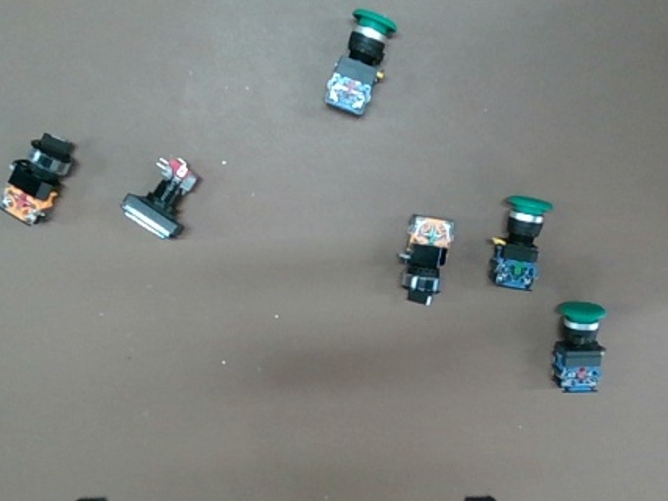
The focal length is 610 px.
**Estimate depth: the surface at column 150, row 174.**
53.9 cm.

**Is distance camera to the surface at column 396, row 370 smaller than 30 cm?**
No.

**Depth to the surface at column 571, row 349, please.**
54.0 cm.

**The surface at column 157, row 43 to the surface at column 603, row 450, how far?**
55.6 cm.

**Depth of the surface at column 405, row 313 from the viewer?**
55.8 cm.

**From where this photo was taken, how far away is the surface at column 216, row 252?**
54.9 cm.

